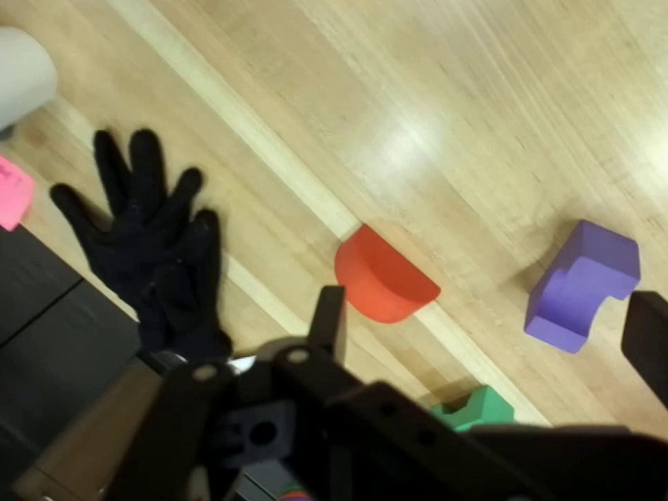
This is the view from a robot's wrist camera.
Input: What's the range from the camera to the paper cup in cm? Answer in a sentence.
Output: The depth of the paper cup is 35.1 cm.
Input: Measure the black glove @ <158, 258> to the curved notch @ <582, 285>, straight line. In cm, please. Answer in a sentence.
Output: From the black glove to the curved notch it is 33.0 cm.
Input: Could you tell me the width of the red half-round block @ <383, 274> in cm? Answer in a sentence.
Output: The physical width of the red half-round block @ <383, 274> comes out to 5.2 cm.
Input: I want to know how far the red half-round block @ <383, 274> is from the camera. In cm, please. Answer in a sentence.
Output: In this image, the depth of the red half-round block @ <383, 274> is roughly 36.1 cm.
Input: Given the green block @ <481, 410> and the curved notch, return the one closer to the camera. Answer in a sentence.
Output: Of the curved notch and the green block @ <481, 410>, the one nearer the lens is the curved notch.
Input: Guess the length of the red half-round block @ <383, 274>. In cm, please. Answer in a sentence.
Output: The length of the red half-round block @ <383, 274> is about 7.5 cm.
